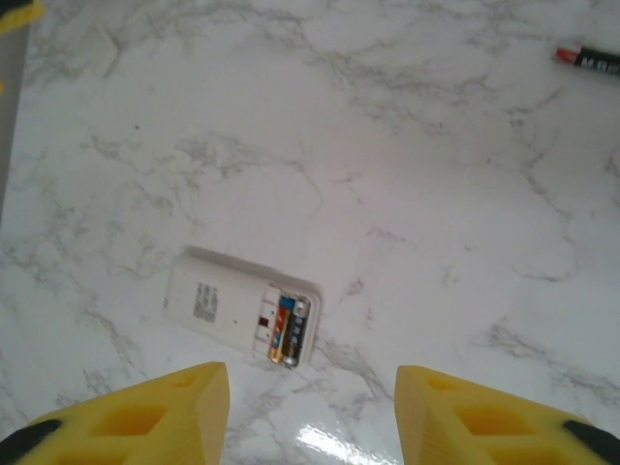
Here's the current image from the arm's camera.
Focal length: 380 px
### How close are the fingertips to the loose battery at pixel x=591, y=60, distance-wise?
210 mm.

### Determine the left-right offset of the remote control at pixel x=208, y=302 from the fingertips.
Left: 76 mm.

### Along the gripper's forward direction, how far do the fingertips have left to the remote control at pixel x=208, y=302?
161 mm.

